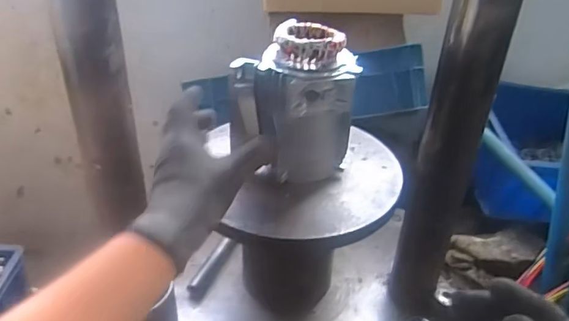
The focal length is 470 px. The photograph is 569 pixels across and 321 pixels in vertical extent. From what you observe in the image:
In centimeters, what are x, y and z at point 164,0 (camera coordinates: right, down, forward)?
(-23.0, -30.5, 90.2)

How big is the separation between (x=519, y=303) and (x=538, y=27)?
85.0cm

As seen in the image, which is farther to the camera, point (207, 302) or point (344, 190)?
point (207, 302)

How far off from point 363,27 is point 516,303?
0.645 m

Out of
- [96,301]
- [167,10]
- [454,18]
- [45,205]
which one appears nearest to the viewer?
[96,301]

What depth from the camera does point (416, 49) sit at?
774mm

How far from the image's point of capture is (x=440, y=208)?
0.558 m

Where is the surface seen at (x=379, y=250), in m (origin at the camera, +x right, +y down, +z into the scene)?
(0.147, 0.139, 0.730)

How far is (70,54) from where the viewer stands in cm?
46.3

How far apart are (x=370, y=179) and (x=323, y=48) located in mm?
172

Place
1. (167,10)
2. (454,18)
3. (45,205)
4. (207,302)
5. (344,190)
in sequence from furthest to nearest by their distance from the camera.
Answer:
1. (45,205)
2. (167,10)
3. (207,302)
4. (344,190)
5. (454,18)

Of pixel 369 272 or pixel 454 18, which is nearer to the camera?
pixel 454 18

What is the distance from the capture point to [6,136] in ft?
3.736

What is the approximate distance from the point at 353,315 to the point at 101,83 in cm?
42.8

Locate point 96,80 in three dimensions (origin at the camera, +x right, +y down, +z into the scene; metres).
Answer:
(-0.190, -0.081, 0.476)

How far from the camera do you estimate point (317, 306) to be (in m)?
0.645

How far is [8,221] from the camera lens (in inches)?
48.68

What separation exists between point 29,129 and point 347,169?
35.62 inches

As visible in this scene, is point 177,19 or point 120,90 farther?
point 177,19

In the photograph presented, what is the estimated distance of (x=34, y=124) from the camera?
1.139 metres

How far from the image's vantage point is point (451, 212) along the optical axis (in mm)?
567

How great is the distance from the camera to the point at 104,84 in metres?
0.480

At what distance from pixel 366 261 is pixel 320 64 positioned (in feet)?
1.158
